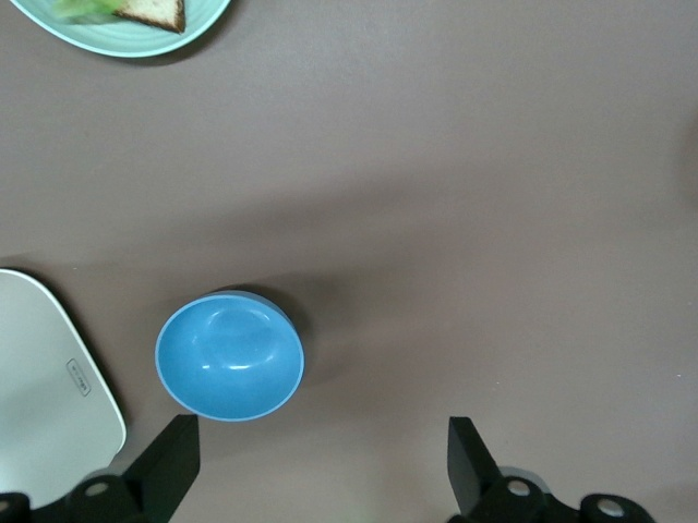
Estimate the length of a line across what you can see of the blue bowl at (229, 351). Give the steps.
Physical span ≈ 13.1 cm
Edges: (204, 296), (253, 418)
Span in pixels = sqrt((253 - 204)^2 + (418 - 296)^2) = 131 px
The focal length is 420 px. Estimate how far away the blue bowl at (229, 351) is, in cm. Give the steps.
Depth = focal length * physical span / span in pixels = 420 * 13.1 / 131 = 42.0 cm
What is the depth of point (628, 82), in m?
0.391
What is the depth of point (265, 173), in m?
0.392
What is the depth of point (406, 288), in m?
0.443
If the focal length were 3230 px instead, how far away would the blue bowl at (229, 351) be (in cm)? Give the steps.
Depth = focal length * physical span / span in pixels = 3230 * 13.1 / 131 = 323.0 cm
